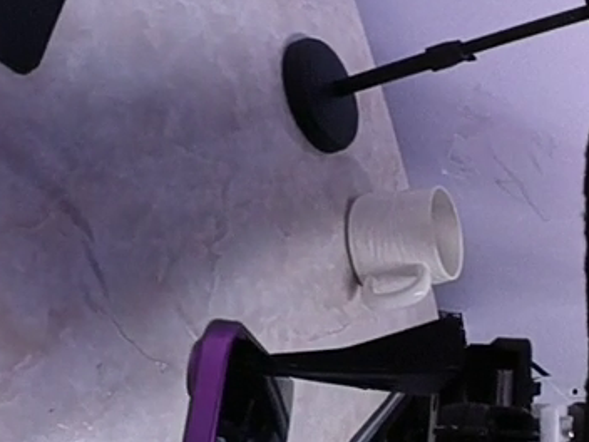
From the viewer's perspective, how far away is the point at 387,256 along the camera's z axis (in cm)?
53.3

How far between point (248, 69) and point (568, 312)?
547 mm

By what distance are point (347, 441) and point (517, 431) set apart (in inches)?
15.54

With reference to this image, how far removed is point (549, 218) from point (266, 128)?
0.441m

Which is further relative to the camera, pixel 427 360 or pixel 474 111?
pixel 474 111

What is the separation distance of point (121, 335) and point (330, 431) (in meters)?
0.238

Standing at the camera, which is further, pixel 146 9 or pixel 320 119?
pixel 320 119

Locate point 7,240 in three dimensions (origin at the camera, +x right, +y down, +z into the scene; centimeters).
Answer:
(-13.9, 1.0, 26.5)

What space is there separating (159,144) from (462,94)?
19.84 inches

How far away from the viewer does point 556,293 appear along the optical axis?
74.3 centimetres

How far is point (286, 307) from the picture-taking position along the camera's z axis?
17.94 inches

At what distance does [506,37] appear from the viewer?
0.456m

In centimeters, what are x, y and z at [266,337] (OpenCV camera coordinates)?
(-1.9, 8.5, 42.7)

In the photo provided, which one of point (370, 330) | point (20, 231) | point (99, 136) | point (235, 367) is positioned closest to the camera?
point (235, 367)

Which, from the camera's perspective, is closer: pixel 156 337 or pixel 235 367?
pixel 235 367

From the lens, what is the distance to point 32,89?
29.2 centimetres

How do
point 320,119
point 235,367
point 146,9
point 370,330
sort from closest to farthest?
point 235,367 → point 146,9 → point 320,119 → point 370,330

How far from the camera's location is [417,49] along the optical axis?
2.508ft

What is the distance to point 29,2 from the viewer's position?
0.943 feet

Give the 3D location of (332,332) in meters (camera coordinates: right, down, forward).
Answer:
(0.033, 0.096, 0.507)

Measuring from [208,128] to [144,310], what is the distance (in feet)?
0.478

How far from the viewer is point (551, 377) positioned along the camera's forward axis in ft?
2.512

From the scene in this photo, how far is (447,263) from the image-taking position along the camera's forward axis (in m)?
0.574
